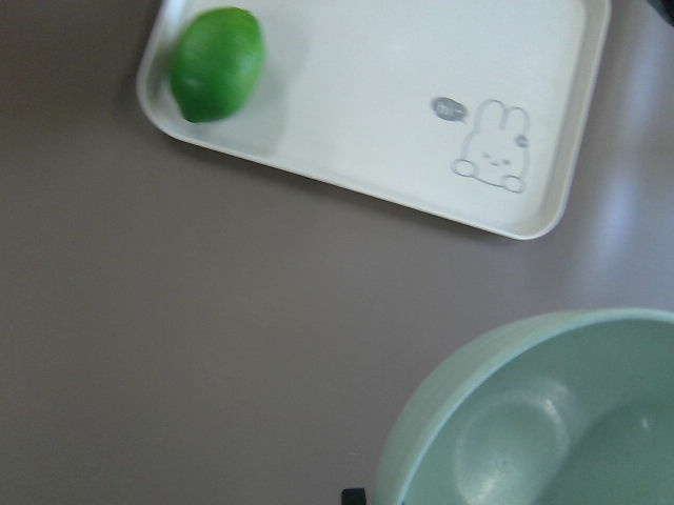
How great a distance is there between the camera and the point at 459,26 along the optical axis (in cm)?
35.9

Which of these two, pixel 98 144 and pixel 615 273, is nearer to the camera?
pixel 98 144

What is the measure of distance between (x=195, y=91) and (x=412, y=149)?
15.2 centimetres

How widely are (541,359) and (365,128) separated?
0.208 metres

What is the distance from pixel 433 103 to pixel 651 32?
0.693 ft

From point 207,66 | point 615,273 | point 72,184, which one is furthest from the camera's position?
point 615,273

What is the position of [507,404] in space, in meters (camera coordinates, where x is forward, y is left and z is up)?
(0.190, -0.066, -0.058)

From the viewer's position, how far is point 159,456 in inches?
12.02

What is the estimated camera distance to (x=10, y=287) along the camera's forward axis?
286 mm

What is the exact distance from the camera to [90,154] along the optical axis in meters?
0.298

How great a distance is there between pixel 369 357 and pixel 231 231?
0.127m

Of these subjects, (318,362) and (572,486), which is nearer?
(572,486)

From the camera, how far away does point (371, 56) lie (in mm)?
341

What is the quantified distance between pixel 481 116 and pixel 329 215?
13.8 centimetres

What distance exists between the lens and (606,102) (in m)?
0.390

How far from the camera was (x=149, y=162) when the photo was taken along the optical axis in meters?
0.306

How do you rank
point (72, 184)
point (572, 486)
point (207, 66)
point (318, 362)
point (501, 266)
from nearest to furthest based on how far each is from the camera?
point (572, 486) < point (207, 66) < point (72, 184) < point (318, 362) < point (501, 266)

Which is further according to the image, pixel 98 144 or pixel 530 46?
pixel 530 46

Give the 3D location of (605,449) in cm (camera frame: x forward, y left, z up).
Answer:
(19.2, -10.5, -7.7)

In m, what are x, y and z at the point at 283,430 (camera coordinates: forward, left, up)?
(0.324, 0.036, -0.116)

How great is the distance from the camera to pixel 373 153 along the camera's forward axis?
0.340 m

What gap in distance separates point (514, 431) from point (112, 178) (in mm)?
262

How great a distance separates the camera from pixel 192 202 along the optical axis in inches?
12.29
